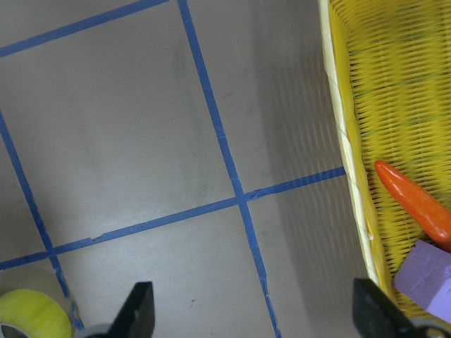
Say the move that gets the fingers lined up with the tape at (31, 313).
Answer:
Correction is 24.1 cm left and 13.1 cm down.
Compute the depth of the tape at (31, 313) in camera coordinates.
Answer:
37.8 cm from the camera.
